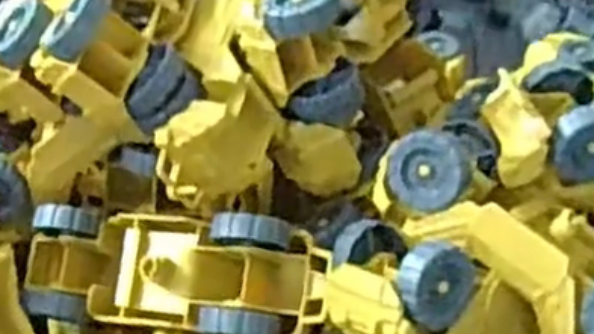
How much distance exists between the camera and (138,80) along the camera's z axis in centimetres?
49.5

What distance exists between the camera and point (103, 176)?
58.9 cm

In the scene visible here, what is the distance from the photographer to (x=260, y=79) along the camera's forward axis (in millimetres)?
516

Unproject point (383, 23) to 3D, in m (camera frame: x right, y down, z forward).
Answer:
(0.046, -0.077, 0.549)

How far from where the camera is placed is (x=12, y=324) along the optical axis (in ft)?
1.71

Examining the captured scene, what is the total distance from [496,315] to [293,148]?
135 mm

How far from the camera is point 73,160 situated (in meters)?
0.57

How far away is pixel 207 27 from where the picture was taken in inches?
20.77

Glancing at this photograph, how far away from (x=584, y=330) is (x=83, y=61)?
10.40 inches

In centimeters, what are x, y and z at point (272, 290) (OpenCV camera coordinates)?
(-1.3, 6.5, 52.8)

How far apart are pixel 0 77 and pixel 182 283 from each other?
144mm

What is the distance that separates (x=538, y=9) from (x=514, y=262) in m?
0.66

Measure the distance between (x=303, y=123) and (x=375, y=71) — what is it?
11.1 centimetres

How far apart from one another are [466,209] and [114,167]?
21.5cm

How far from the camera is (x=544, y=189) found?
52.1 centimetres

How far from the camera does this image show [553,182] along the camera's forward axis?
1.710 feet

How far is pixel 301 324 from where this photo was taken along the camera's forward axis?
19.50 inches

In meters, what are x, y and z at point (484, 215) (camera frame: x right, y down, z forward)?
(0.087, 0.023, 0.475)
